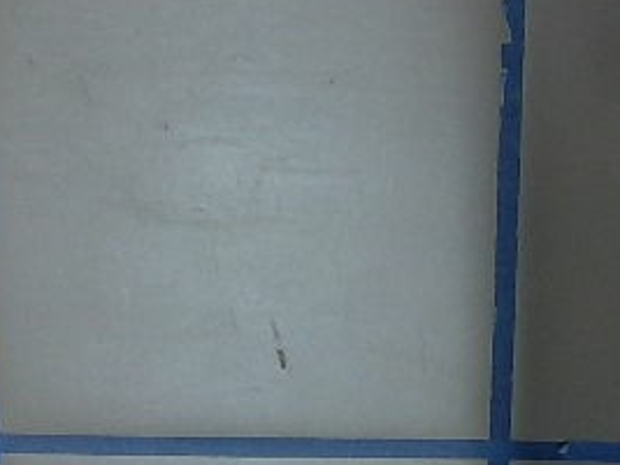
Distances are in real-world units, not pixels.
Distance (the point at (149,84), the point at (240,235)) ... 7.8 cm.
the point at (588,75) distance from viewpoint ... 45.8 cm.
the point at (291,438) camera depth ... 52.3 cm.
